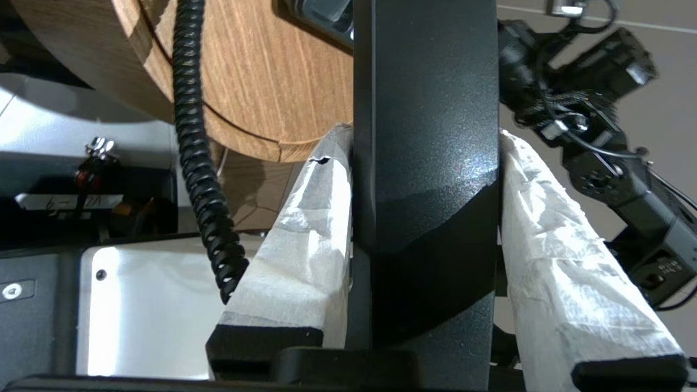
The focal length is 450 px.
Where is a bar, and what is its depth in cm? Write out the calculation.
Pixel: (424, 83)
Edge pixels: (353, 149), (497, 150)
Span in pixels = √((497 − 353)² + (150 − 149)²) = 144 px
True span ≈ 3.3 cm
Depth = focal length × true span / span in pixels = 450 × 3.3 / 144 = 10.3 cm
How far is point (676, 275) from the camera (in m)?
0.425
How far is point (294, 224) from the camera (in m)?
0.081
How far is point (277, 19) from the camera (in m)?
0.349
